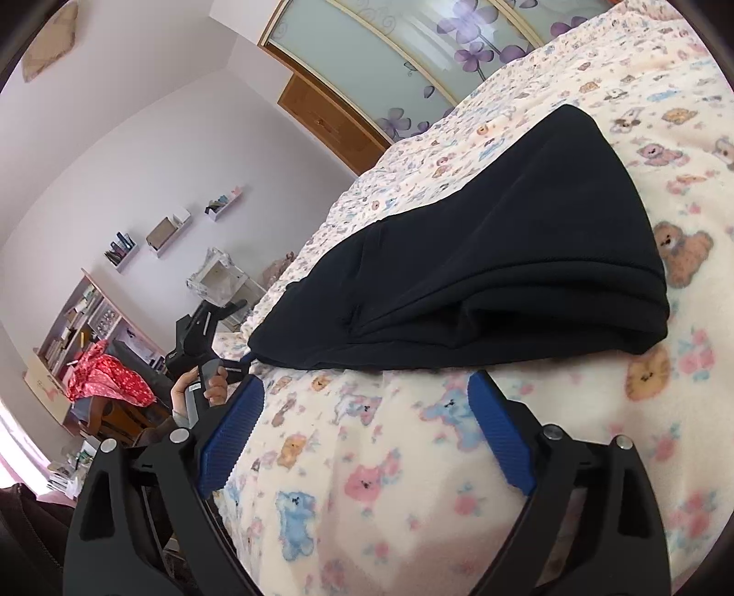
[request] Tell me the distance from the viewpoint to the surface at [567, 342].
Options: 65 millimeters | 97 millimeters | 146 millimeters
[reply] 97 millimeters
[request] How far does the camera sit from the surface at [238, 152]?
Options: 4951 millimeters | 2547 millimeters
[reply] 2547 millimeters
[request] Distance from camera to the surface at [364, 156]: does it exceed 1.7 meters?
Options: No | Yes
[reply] Yes
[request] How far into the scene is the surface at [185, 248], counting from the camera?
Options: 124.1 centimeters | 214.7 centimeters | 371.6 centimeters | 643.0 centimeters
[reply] 214.7 centimeters
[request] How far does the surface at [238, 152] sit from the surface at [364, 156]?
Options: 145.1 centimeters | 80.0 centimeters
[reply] 145.1 centimeters
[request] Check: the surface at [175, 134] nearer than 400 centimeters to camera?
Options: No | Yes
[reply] Yes
